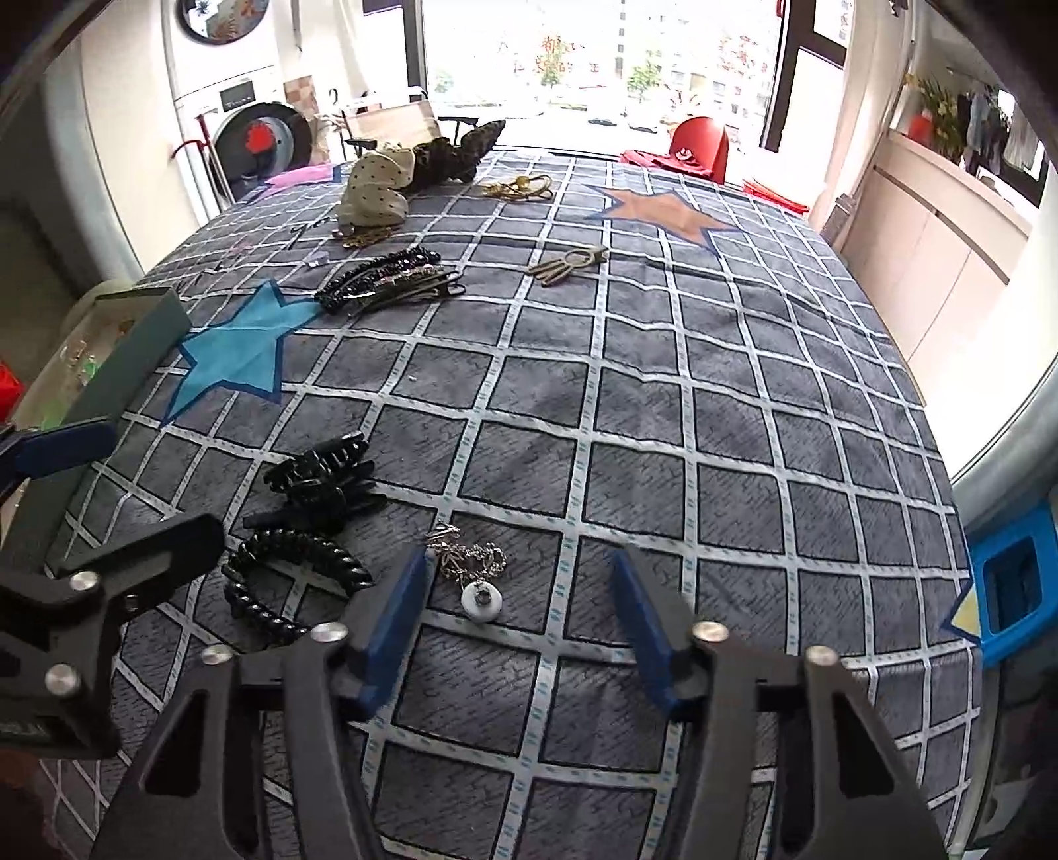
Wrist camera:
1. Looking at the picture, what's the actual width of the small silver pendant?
12 mm
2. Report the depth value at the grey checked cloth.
160 mm
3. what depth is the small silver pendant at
116 mm
